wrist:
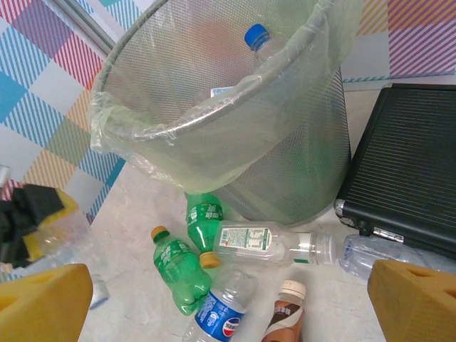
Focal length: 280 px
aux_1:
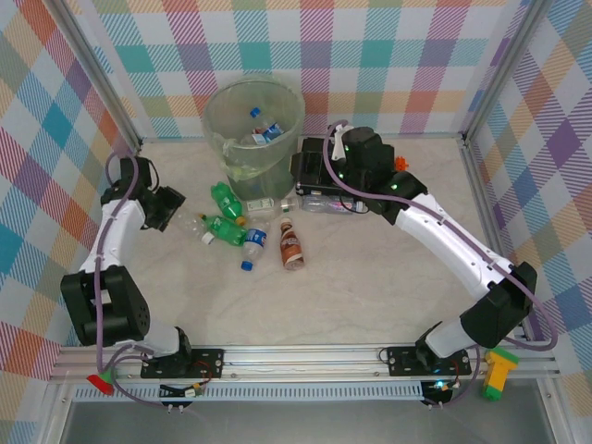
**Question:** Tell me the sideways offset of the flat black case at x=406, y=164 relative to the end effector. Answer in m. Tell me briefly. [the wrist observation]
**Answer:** It comes to 0.210 metres right.

